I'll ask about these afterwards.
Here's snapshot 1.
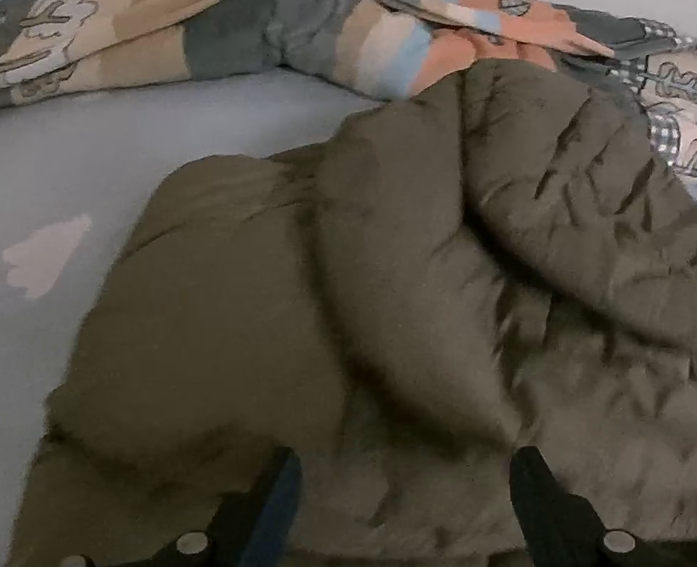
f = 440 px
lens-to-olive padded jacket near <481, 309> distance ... 15.5 cm
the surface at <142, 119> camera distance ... 40.3 cm
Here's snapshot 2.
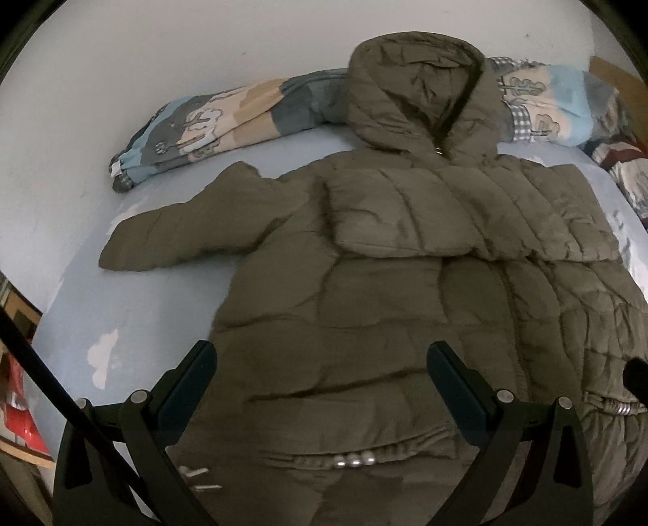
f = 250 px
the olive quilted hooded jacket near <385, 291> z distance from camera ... 18.9 cm
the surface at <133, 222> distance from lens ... 39.3 cm
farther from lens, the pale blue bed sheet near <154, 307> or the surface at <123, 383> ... The pale blue bed sheet near <154, 307>
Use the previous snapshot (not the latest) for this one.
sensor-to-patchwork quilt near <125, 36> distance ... 40.5 cm
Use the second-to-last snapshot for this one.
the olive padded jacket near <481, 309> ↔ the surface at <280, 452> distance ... 8.9 cm
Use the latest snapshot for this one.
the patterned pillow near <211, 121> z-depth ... 52.9 cm
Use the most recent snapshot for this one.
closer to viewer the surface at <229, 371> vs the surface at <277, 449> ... The surface at <277, 449>
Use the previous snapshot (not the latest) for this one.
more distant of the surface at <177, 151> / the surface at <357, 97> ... The surface at <357, 97>
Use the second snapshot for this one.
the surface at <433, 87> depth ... 31.6 cm
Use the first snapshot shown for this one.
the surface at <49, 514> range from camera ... 12.6 cm
